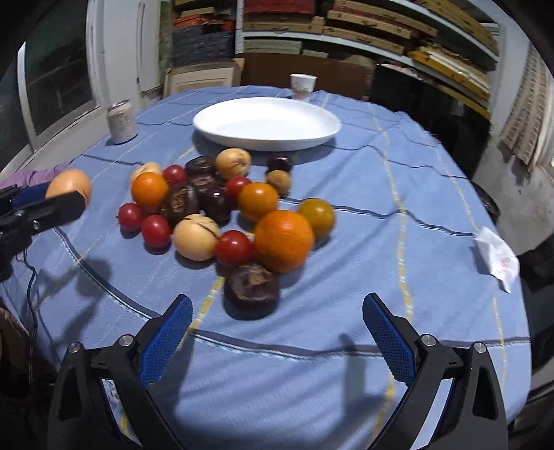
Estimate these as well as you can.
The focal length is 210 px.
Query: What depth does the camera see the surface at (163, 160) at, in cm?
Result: It's 27.9 cm away.
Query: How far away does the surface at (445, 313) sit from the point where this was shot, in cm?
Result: Close to 14.1 cm.
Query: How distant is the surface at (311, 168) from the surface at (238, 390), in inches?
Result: Close to 10.5 in.
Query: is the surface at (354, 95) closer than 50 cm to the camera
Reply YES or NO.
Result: NO.
